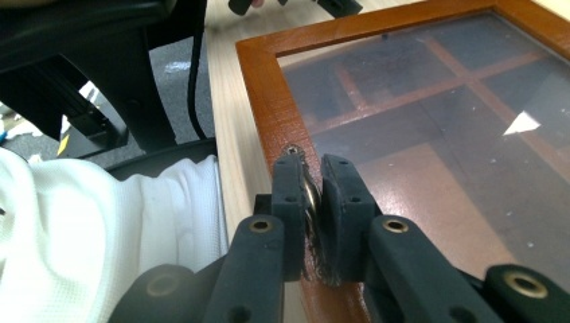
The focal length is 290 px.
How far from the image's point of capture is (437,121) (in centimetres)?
18.1

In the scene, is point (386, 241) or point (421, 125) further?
point (421, 125)

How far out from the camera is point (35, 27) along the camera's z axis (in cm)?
30.8

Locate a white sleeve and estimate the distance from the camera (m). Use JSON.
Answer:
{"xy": [81, 236], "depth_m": 0.248}

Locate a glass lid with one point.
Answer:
[430,135]

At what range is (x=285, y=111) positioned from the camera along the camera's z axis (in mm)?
177

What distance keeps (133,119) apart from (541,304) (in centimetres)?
49.1

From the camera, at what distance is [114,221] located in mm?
264

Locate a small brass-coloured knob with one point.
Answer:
(309, 194)

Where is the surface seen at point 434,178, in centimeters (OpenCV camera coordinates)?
(8.4, 0.9, 16.1)

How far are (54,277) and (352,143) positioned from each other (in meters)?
0.240

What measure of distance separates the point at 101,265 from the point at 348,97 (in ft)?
0.761

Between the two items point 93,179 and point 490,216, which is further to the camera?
point 93,179

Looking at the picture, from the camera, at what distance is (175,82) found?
1.522 meters

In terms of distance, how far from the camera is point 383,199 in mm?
151

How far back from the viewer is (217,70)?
1.058 feet

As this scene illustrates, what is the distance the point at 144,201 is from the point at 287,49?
0.707 ft

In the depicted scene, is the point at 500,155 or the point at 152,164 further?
the point at 152,164

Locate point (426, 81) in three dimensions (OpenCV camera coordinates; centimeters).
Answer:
(9.8, -5.5, 19.9)

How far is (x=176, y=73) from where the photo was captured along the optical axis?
5.146 feet
